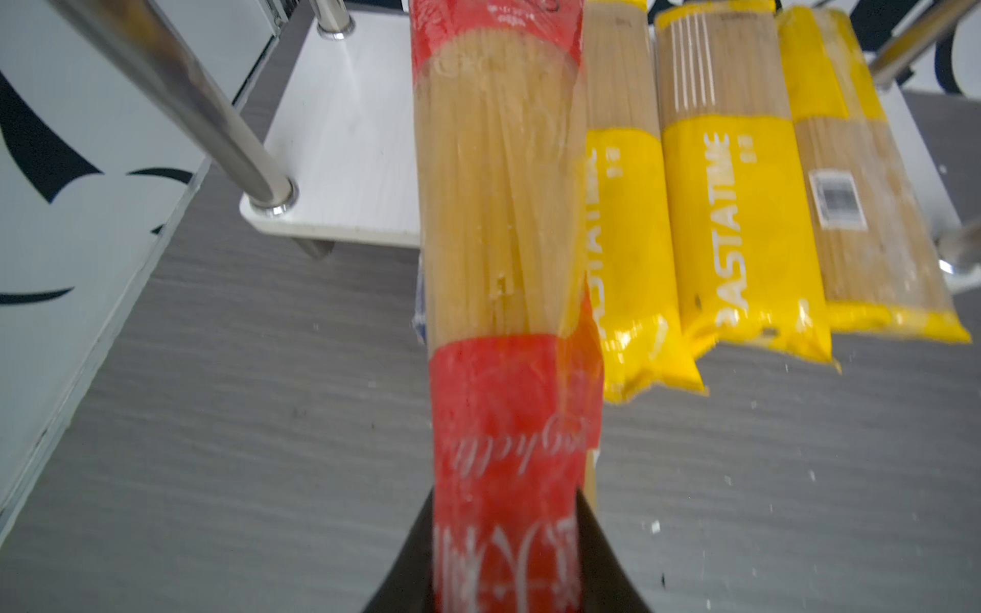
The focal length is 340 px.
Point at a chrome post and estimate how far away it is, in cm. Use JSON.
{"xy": [127, 28], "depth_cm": 13.1}
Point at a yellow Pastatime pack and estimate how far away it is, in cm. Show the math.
Pixel: (628, 226)
Edge pixels: (617, 129), (652, 383)
Size in the image = √((652 - 617)² + (383 - 129)²) = 256 px
Physical size ≈ 14.7 cm
Depth = focal length × physical size / size in the image = 340 × 14.7 / 256 = 19.5 cm
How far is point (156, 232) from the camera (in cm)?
34.6
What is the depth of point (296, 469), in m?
0.229
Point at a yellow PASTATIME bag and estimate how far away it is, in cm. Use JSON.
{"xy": [751, 292], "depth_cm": 18.4}
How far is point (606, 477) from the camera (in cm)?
23.4
